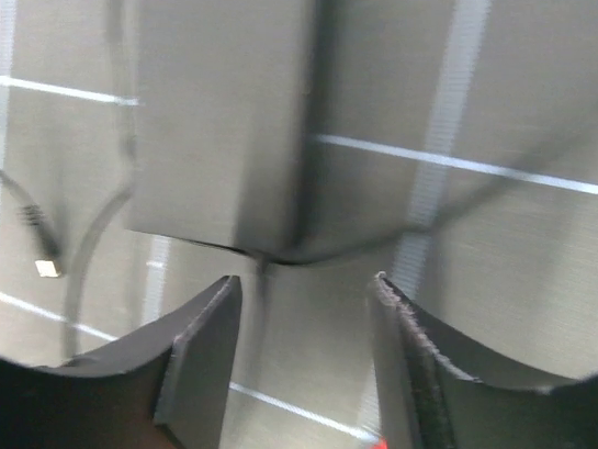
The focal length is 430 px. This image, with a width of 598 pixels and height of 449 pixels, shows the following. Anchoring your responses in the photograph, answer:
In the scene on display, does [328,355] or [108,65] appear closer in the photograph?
[328,355]

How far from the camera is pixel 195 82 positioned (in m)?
0.13

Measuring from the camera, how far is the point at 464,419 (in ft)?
0.21

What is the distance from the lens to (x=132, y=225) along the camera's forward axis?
0.461 ft

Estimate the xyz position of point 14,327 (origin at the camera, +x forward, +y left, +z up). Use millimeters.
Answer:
(218, 144, -52)

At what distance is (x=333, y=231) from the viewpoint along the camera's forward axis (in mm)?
160

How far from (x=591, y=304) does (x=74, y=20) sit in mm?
232

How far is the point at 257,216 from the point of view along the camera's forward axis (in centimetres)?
13.0

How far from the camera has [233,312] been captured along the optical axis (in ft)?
0.46

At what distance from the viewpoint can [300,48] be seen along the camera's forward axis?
12.2 cm

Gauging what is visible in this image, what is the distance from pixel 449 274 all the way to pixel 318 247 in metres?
0.05

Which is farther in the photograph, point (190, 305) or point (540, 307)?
point (540, 307)

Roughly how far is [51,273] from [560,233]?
8.50 inches

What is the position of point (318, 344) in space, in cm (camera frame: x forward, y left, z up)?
(16.5, -0.8, -4.7)

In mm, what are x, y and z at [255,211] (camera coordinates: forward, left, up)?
(130, 13, 4)

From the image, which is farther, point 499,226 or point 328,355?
point 328,355

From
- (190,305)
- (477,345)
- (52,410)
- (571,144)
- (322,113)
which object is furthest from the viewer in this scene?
(322,113)

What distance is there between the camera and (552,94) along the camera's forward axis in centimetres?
13.3

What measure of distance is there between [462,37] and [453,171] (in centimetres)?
4.4

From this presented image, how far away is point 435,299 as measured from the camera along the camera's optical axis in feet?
0.49

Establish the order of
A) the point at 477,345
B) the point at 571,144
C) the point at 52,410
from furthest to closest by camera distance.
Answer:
the point at 571,144 → the point at 477,345 → the point at 52,410

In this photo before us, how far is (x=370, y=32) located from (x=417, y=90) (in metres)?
0.03
